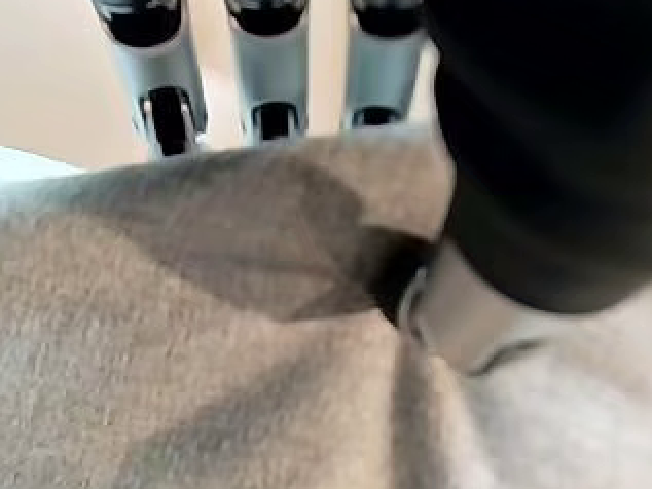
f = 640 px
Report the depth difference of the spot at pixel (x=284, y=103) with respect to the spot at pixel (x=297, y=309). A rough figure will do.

Roughly 3 cm farther from the camera.

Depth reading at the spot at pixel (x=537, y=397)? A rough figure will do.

Somewhere near 11 cm.

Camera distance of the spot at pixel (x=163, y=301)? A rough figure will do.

Roughly 11 cm.

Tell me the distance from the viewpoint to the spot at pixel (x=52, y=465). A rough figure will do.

Its depth is about 10 cm.

